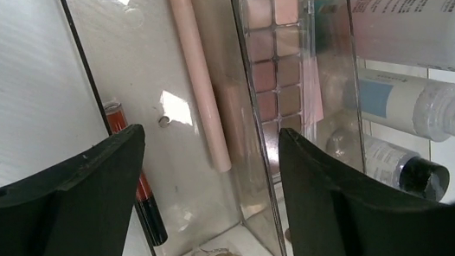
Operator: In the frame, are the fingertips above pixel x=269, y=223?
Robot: Yes.
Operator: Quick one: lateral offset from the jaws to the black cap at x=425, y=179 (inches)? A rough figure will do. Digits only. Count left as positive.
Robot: -6
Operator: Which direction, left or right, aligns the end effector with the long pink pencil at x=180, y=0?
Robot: left
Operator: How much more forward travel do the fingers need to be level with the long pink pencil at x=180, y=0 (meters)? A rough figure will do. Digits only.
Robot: 0.09
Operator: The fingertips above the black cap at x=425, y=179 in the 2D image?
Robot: Yes.
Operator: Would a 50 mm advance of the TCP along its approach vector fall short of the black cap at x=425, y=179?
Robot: No.
